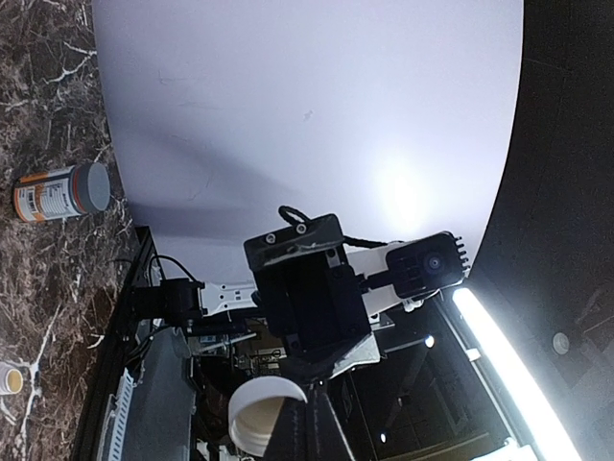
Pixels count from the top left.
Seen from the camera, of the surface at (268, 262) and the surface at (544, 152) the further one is the surface at (544, 152).
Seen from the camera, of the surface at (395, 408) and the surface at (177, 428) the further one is the surface at (395, 408).
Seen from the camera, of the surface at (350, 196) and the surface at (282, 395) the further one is the surface at (350, 196).
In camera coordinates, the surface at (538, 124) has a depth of 219.4 centimetres.
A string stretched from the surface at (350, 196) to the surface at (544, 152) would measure 245.1 centimetres.
